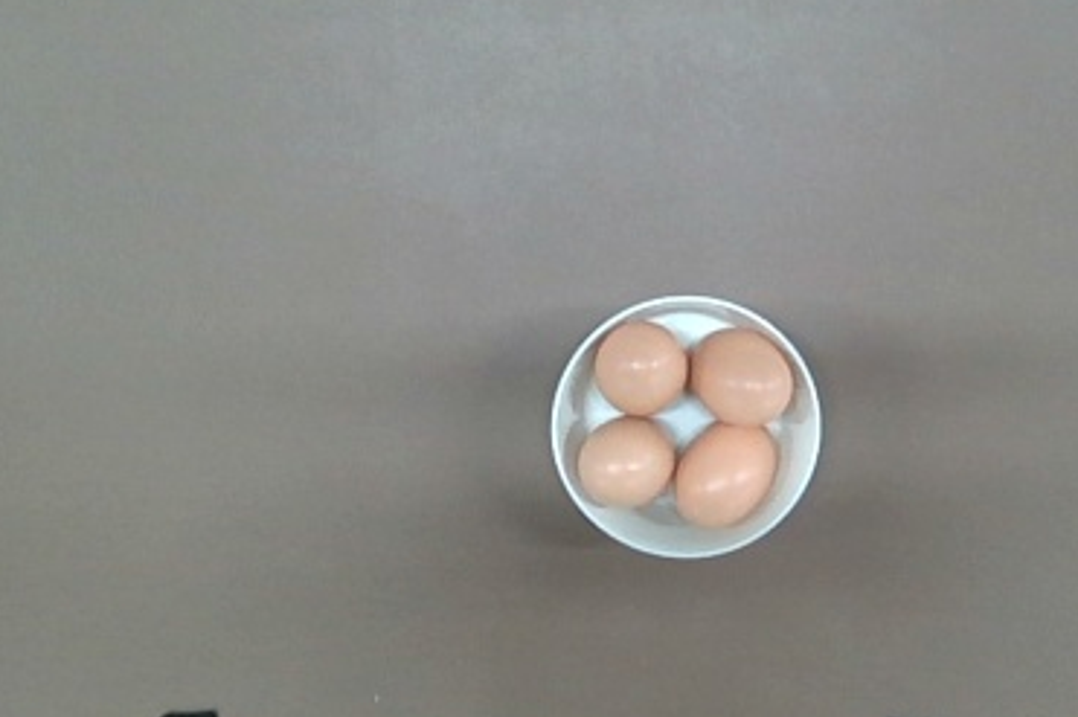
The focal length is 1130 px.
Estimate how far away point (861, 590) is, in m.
0.559
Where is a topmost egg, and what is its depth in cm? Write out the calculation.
Pixel: (640, 367)
Endpoints: (608, 335), (672, 398)
Apparent size = √((672 − 608)² + (398 − 335)²) = 90 px
Physical size ≈ 4.0 cm
Distance from the camera = focal length × physical size / apparent size = 1130 × 4.0 / 90 = 50.2 cm
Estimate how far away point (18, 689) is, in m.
0.570
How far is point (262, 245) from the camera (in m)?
0.537
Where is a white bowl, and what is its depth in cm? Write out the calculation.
Pixel: (661, 532)
Endpoints: (553, 428), (820, 428)
Apparent size = 820 − 553 = 267 px
Physical size ≈ 12.1 cm
Distance from the camera = focal length × physical size / apparent size = 1130 × 12.1 / 267 = 51.2 cm
